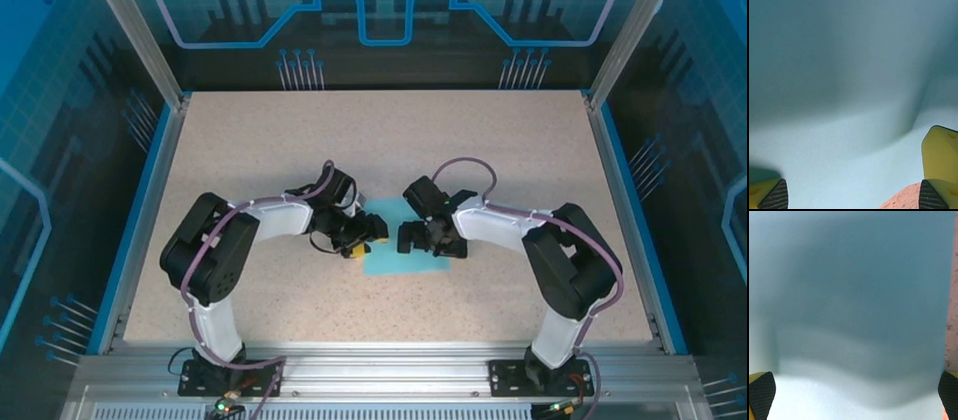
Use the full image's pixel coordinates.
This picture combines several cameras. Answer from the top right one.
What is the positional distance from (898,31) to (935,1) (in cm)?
2.4

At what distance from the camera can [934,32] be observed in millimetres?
117

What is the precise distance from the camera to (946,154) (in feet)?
0.388

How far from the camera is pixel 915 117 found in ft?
0.465

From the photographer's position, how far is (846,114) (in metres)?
0.101

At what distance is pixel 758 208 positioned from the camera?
0.235 feet

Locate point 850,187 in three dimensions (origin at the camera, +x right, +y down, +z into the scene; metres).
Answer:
(-0.001, 0.042, 0.129)

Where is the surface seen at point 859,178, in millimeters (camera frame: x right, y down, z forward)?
(3, 38, 130)

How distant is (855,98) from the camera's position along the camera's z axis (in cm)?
10.0

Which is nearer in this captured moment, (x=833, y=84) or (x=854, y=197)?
(x=833, y=84)

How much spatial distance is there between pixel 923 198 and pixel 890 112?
42mm

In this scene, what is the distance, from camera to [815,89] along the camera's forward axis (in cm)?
8.4

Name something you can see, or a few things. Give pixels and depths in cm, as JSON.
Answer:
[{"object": "sheet", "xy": [836, 40], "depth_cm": 8.1}]

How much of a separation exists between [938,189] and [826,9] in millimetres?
65

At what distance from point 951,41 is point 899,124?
5.1cm

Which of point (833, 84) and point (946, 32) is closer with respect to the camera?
point (833, 84)

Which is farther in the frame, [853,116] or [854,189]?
[854,189]

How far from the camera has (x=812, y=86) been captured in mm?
83
